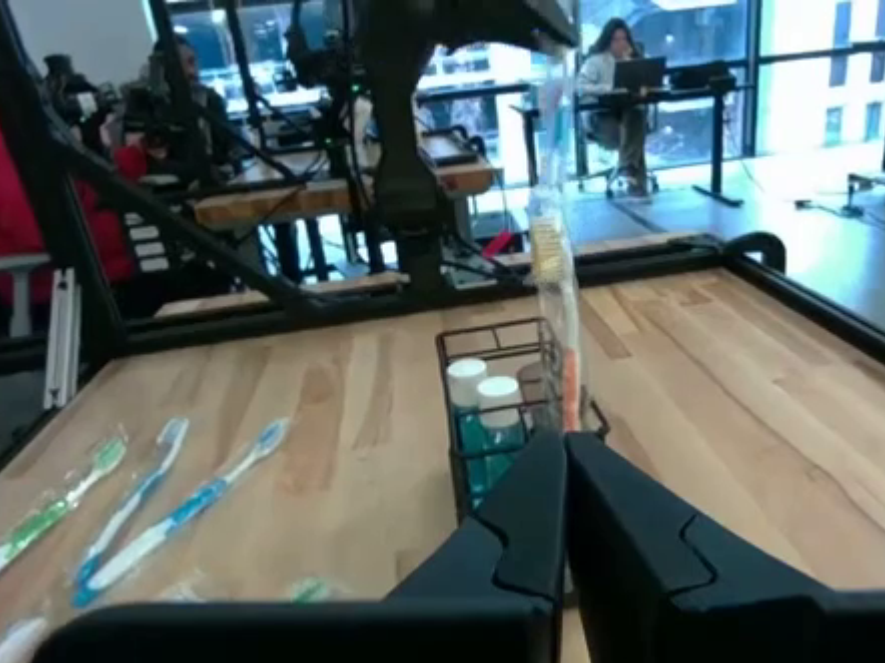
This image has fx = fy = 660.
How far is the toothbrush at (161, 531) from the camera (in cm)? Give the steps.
Real size ≈ 19.8 cm
Edges: (77, 603), (287, 425)
Size in pixels = √((287 − 77)² + (603 − 425)²) = 275 px
Distance = focal length × real size / size in pixels = 660 × 19.8 / 275 = 47.5 cm
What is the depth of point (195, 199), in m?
1.667
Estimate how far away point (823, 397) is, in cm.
50.1
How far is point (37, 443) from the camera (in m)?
0.557
